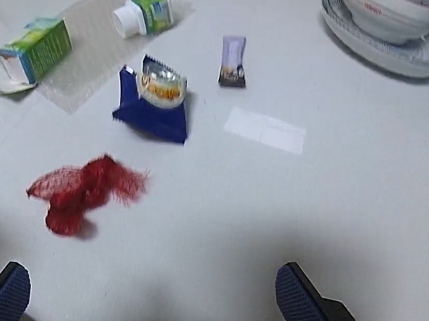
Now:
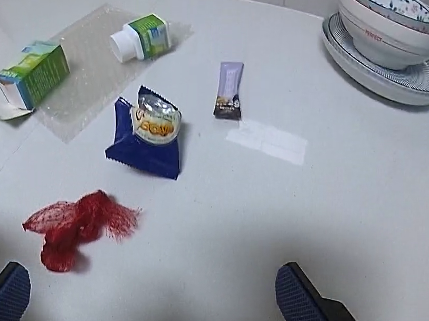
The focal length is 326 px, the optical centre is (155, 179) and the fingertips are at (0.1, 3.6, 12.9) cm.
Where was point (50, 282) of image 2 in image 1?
[55, 249]
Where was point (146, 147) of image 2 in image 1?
[152, 111]
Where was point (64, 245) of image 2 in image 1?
[69, 210]
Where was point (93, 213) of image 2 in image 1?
[99, 178]
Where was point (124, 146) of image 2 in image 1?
[130, 110]
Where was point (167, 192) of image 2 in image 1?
[174, 157]
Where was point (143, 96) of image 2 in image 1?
[147, 64]
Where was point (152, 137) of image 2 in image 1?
[159, 101]
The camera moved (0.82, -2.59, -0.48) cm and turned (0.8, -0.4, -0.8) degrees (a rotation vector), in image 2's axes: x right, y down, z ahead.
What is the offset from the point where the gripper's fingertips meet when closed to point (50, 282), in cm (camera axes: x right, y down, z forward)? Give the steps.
Same point in image 1: (55, 249)
Lens distortion: too large to triangulate
Estimated depth ≈ 24.2 cm
Right of the camera ≈ -8.4 cm
Down from the camera ≈ 8.2 cm
Offset = (right, down, depth) - fingertips = (-8.4, 8.2, 24.2) - (0.1, 3.6, 12.9) = (-8.5, 4.6, 11.3) cm
Between the fingers? no
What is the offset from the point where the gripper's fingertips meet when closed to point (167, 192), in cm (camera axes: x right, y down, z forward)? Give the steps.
Same point in image 1: (174, 157)
Lens distortion: small
Corrected for the turn = (174, 157) rotated by (-0.8, 0.4, 0.8) degrees = (177, 162)
Parallax in y = 162 - 192 = -30 px
Pixels from centre = 162 - 179 = -17 px
Depth = (focal length * move down - pixels from centre * move ahead) / parallax = (326 * (-2.59) - (-17) * (-0.48)) / (-30) = (-844.34 - 8.16) / (-30) = -852.5 / (-30) = 28.4 cm
Right of the camera = (x - centre x) * depth / focal length = (167 - 155) * 28.4 / 326 = 1.0 cm
Down from the camera = (y - centre y) * depth / focal length = (192 - 179) * 28.4 / 326 = 1.1 cm
Offset = (right, down, depth) - fingertips = (1.0, 1.1, 28.4) - (0.1, 3.6, 12.9) = (0.9, -2.5, 15.5) cm
Between the fingers? no
